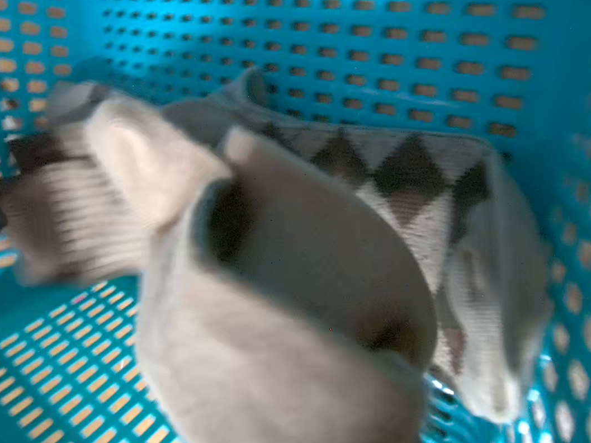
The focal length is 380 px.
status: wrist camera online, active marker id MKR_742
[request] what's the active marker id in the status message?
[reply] the active marker id is MKR_742.
[request] How far am I from the point @ (411, 188), measured at the fingertips? (in cm)
[reply] The point @ (411, 188) is 7.6 centimetres away.
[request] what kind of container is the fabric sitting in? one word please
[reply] basket
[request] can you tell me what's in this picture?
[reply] a blurry close-up of some greyish socks or similar knit fabric, part of it with a dark diamond pattern, lying in a blue plastic basket with holes in it.
